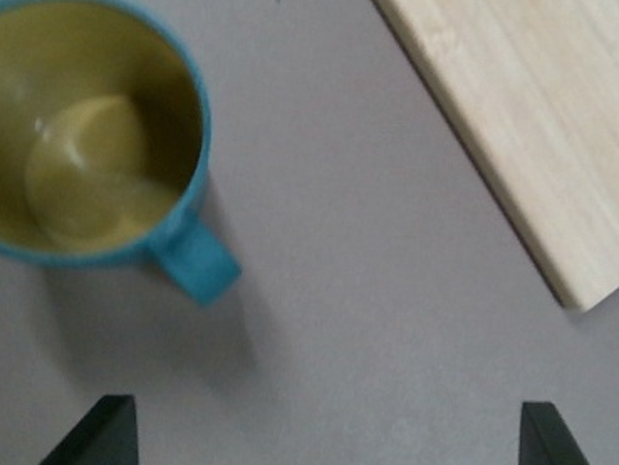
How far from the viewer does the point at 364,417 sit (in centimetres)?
28.9

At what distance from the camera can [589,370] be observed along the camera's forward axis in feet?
1.005

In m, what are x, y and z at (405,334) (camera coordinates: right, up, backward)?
(0.044, -0.046, -0.296)

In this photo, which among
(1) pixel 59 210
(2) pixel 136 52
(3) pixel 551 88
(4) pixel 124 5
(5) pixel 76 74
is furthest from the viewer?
(3) pixel 551 88

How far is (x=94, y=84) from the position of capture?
0.887 feet

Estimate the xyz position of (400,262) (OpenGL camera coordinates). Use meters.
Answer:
(0.042, -0.014, -0.299)

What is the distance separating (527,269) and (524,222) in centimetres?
2.5

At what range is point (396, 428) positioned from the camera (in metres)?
0.291

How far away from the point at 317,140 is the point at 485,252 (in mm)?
96

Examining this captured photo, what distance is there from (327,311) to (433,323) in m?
0.049

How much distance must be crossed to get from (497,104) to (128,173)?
169 millimetres

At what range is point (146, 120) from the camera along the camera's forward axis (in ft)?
0.943

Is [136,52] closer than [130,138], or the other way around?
[136,52]

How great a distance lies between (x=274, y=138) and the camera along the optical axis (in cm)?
29.6

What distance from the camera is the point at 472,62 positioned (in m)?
0.296

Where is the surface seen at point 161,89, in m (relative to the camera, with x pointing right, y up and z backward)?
(-0.059, 0.058, -0.267)

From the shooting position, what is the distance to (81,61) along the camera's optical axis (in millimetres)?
245

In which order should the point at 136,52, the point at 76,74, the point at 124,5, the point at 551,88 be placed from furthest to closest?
the point at 551,88
the point at 76,74
the point at 136,52
the point at 124,5

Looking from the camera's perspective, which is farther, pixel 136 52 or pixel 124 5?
pixel 136 52

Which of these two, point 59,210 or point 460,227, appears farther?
point 460,227

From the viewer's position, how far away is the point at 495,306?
11.93 inches

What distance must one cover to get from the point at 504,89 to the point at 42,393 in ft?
0.780

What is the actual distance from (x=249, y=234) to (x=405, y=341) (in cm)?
8.5
